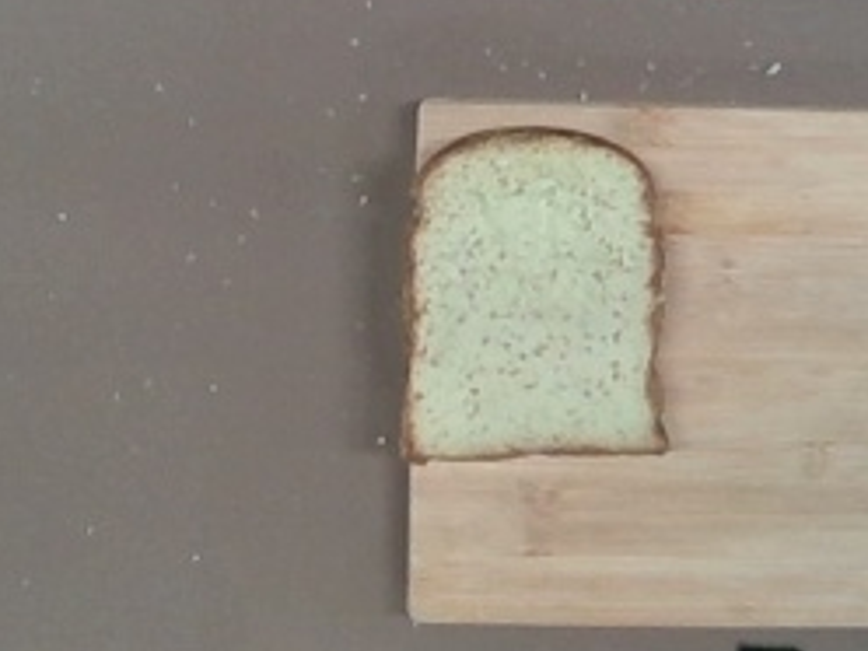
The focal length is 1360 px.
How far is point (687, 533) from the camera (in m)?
0.607
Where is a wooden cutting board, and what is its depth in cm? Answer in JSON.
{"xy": [789, 509], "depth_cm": 60.4}
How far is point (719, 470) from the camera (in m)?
0.601
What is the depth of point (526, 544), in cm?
60.7
